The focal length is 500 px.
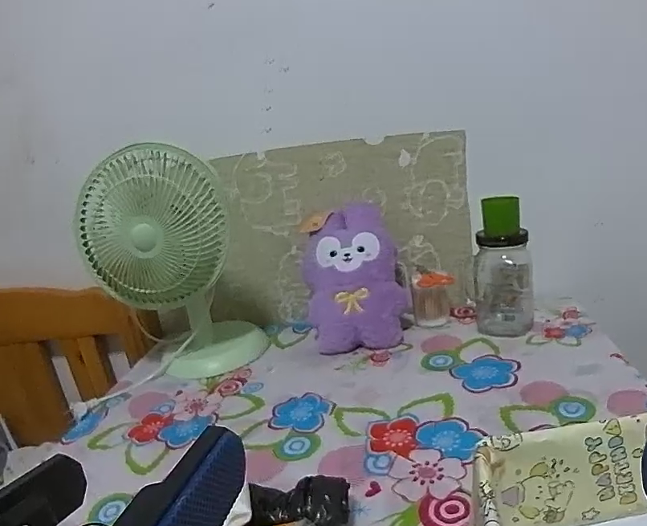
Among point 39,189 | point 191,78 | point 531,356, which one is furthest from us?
point 39,189

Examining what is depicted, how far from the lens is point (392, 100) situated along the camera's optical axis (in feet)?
2.375

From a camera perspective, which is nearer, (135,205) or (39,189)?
(135,205)

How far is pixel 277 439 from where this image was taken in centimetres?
49.3

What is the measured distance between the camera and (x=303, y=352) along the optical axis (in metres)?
0.703

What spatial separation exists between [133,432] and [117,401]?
102 mm

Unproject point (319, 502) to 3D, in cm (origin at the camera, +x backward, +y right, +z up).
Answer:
(-33.6, -1.0, -17.5)

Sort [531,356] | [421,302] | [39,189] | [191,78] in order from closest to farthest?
[531,356] → [421,302] → [191,78] → [39,189]

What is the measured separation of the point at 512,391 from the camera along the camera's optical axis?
1.636ft

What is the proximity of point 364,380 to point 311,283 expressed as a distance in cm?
17.8

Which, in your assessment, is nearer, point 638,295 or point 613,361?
point 613,361

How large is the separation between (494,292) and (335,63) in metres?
0.420

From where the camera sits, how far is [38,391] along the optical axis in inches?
36.48

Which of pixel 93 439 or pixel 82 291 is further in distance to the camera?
pixel 82 291

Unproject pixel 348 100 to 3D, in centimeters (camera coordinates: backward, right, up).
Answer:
(-73.4, 3.1, 24.8)

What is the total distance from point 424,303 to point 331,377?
18.7cm

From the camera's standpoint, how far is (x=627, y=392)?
44.0 centimetres

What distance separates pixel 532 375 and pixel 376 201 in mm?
370

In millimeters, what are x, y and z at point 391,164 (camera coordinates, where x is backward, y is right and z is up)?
(-749, 101, 153)

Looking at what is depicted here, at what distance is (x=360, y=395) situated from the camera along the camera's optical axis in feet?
1.816

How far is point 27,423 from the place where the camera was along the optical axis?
0.951 meters

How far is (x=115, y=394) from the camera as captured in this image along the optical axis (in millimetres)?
654

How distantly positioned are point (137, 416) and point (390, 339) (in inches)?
14.07
